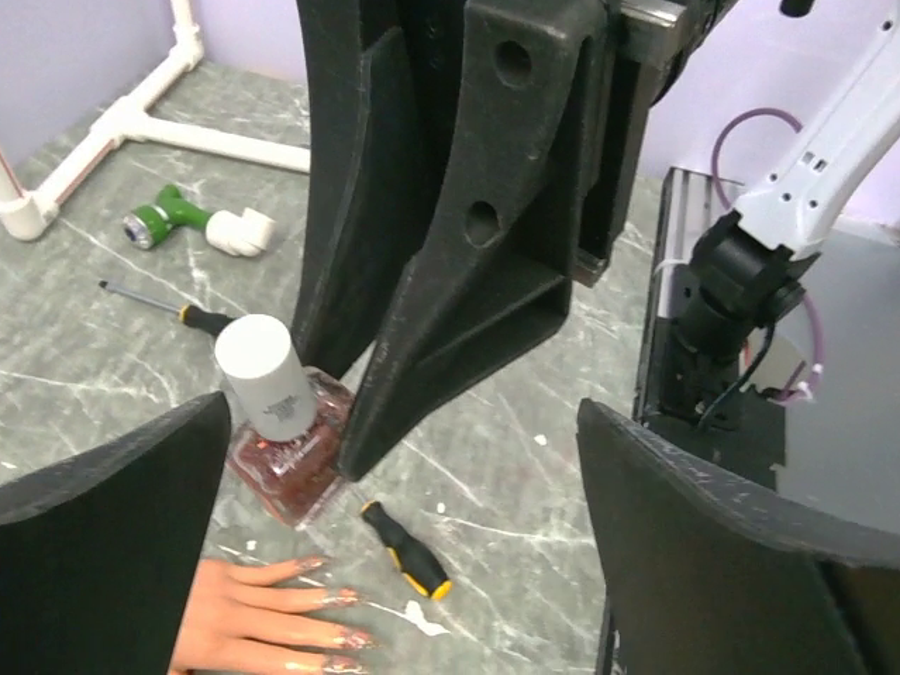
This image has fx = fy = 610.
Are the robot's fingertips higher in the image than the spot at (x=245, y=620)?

yes

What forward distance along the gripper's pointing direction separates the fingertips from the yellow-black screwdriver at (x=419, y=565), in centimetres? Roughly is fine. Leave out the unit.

6

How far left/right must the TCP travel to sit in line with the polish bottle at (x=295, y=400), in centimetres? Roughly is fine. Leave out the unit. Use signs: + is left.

2

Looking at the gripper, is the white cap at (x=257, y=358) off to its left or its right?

left

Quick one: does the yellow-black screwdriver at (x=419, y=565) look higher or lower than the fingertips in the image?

lower

